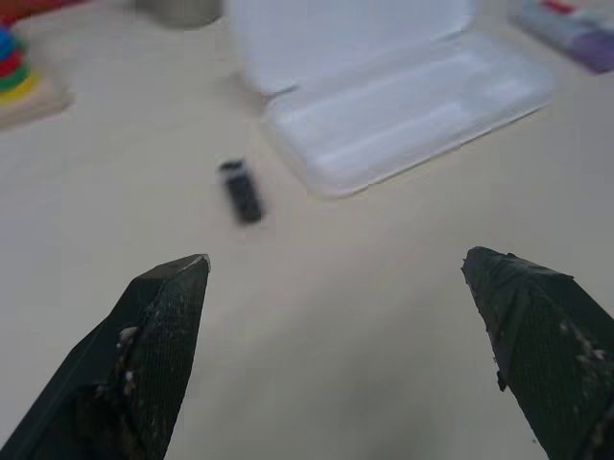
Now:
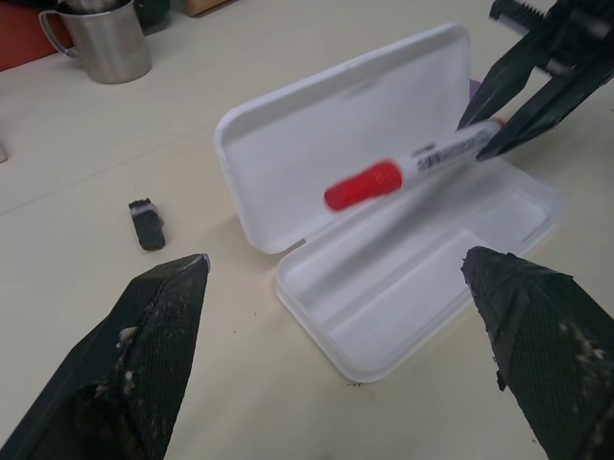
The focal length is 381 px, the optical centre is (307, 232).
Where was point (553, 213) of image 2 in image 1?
out of view
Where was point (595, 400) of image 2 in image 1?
on the gripper
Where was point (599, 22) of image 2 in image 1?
out of view
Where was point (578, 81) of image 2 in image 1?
out of view
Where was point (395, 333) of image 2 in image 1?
hidden
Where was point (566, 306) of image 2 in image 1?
on the gripper
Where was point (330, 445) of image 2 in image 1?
out of view
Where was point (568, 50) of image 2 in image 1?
out of view
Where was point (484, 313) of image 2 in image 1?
on the gripper
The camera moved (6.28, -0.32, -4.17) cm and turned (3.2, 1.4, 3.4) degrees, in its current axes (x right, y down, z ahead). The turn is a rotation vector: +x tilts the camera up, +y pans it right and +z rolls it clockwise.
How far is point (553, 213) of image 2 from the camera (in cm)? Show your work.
Same point in image 1: out of view, so can't triangulate
Depth by eye ≈ 26.6 cm
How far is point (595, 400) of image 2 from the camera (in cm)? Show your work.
Same point in image 1: it moves with the camera, so can't triangulate
Depth by eye ≈ 5.9 cm
